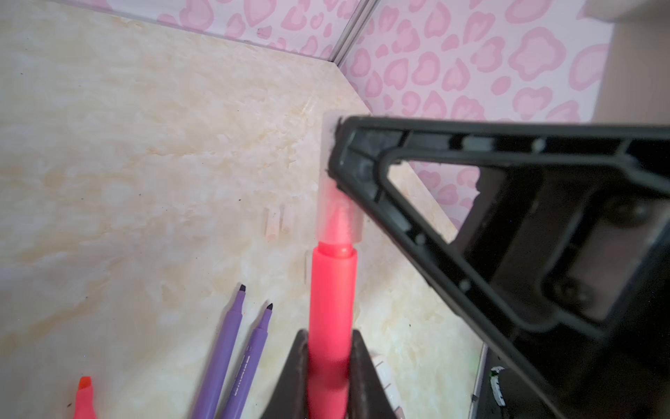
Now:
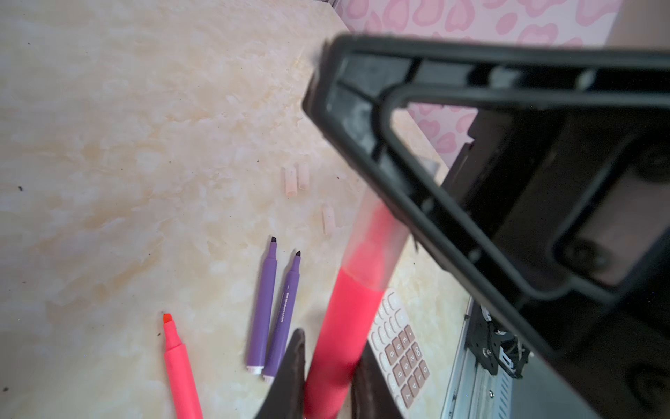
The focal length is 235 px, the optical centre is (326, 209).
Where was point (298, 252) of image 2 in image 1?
[270, 305]
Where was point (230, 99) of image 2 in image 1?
[220, 137]
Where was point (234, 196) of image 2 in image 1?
[205, 235]
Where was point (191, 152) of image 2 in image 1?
[166, 186]
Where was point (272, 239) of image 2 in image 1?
[241, 287]
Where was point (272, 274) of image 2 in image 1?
[233, 330]
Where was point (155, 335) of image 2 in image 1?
[64, 405]
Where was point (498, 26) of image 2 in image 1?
[493, 87]
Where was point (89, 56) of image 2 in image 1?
[81, 89]
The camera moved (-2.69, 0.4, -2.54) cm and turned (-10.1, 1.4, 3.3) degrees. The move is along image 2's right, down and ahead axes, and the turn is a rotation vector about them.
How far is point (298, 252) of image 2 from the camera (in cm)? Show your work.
Same point in image 1: (270, 305)
Lens distortion: small
With the camera's turn undone = (270, 305) rotated by (10.1, -1.4, -3.3) degrees = (271, 263)
Disparity in x = 271 - 298 = -27 px
Pixels from centre = 271 - 326 = -55 px
Depth = (focal length · move right - pixels from centre · move ahead) / disparity = (235 · (-2.69) - (-55) · (-2.54)) / (-27) = (-632.15 - 139.7) / (-27) = -771.85 / (-27) = 28.6 cm
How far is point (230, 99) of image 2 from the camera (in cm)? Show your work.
Same point in image 1: (220, 137)
Lens distortion: small, but non-square pixels can throw off triangulation
Depth ≈ 32.6 cm
